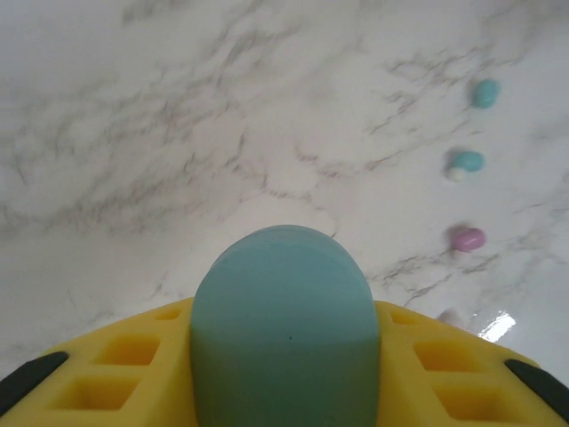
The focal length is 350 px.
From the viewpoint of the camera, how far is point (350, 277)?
0.07m

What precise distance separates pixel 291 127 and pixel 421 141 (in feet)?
0.33

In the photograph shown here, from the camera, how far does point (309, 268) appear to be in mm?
72

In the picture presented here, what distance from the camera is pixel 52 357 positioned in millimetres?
58

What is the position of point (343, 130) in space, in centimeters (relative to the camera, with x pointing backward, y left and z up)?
(-26.6, -4.7, 6.3)

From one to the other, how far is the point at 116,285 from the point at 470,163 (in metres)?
0.27

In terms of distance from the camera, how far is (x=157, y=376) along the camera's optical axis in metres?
0.06

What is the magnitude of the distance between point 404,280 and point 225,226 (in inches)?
5.33

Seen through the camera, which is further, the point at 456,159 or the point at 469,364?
the point at 456,159

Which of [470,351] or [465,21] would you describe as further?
[465,21]

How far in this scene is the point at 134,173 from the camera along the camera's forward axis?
0.846 ft

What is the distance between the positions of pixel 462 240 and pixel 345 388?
21.1 cm

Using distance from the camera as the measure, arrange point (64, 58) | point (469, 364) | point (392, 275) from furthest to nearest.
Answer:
point (64, 58), point (392, 275), point (469, 364)

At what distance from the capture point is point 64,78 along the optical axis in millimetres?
269

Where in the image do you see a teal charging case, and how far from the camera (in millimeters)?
[283,303], 70 millimeters

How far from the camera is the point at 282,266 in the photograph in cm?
7.2

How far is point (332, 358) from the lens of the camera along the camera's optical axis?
6.9 centimetres

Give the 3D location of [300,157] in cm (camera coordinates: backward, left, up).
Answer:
(-26.2, -1.4, 4.1)
